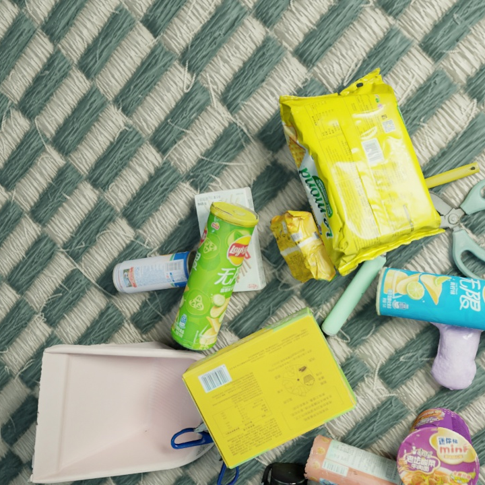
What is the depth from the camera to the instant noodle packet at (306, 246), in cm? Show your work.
Opposite edges: (288, 210), (317, 280)
True span across the line of sight: about 10.5 cm
Span in the image = sqrt((317 - 288)^2 + (280 - 210)^2) = 76 px
Focal length: about 620 px
Depth = focal length * true span / span in the image = 620 * 10.5 / 76 = 85.7 cm
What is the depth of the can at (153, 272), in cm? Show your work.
Opposite edges: (112, 278), (190, 267)
True span across the line of sight: about 12.3 cm
Span in the image = sqrt((190 - 112)^2 + (278 - 267)^2) = 79 px
Depth = focal length * true span / span in the image = 620 * 12.3 / 79 = 96.5 cm
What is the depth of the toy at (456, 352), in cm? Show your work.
Opposite edges: (455, 325), (455, 389)
True span across the line of sight: about 9.1 cm
Span in the image = 389 - 325 = 64 px
Depth = focal length * true span / span in the image = 620 * 9.1 / 64 = 88.2 cm
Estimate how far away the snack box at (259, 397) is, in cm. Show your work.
Opposite edges: (202, 419), (333, 354)
True span across the line of sight: about 21.4 cm
Span in the image = sqrt((333 - 202)^2 + (419 - 354)^2) = 146 px
Depth = focal length * true span / span in the image = 620 * 21.4 / 146 = 90.9 cm
